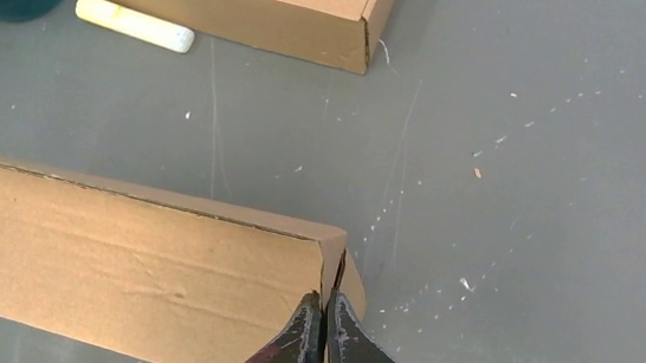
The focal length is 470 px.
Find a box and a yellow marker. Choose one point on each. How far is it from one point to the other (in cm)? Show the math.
Box: at (183, 283), depth ≈ 17.5 cm
Yellow marker: at (104, 13), depth ≈ 41.8 cm
Offset across the image ≈ 27.0 cm
Depth offset = 41.8 − 17.5 = 24.3 cm
Straight-line distance = √(offset across the image² + depth offset²) = √(27.0² + 24.3²) = 36.3 cm
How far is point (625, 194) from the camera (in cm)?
35.4
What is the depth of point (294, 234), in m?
0.17
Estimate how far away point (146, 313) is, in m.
0.17
